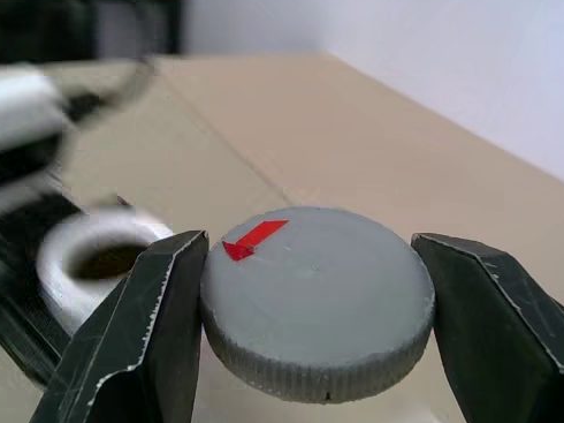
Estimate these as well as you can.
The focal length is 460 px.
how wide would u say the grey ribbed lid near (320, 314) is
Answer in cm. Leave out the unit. 4.4
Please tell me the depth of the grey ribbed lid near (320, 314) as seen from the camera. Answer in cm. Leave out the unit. 8.3
